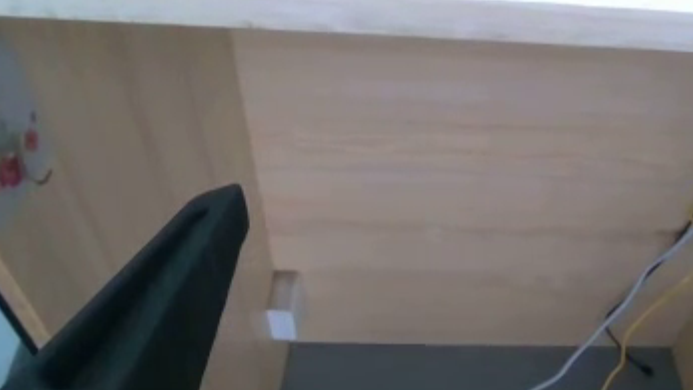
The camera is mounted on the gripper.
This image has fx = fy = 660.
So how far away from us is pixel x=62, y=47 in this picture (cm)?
43.4
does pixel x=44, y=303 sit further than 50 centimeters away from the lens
No.
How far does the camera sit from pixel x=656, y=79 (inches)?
30.2
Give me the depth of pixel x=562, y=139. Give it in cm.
84.1
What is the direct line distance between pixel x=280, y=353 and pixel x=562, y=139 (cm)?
59.3
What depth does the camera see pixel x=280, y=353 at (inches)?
44.3
